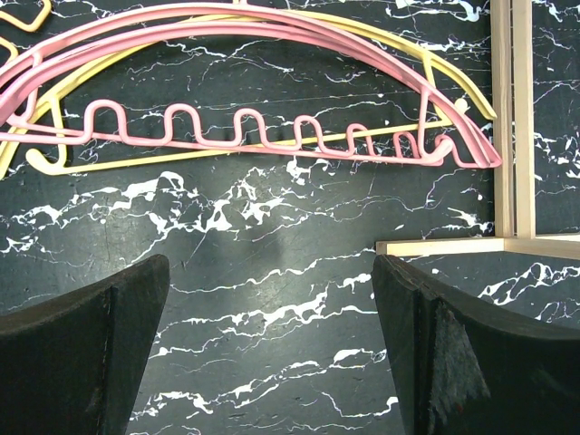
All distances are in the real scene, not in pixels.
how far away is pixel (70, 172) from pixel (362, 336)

29.6 cm

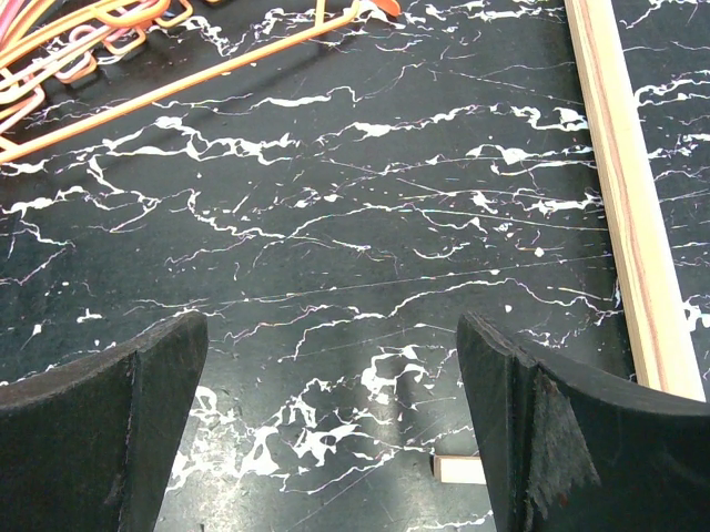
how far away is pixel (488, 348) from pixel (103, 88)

38.2 cm

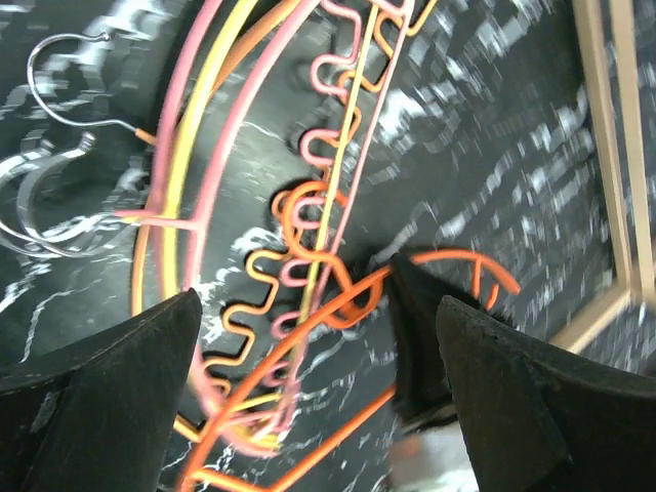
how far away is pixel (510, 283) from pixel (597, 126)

18.5 cm

